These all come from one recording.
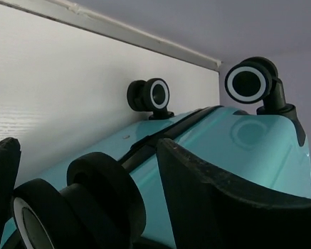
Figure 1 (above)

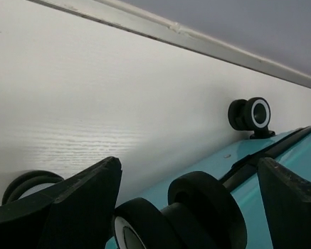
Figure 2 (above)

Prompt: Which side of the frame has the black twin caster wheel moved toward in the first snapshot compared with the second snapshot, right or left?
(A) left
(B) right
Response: (A) left

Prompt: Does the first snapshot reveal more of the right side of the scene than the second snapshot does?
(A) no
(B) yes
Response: (B) yes

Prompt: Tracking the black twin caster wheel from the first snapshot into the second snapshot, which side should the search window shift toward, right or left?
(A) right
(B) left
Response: (A) right

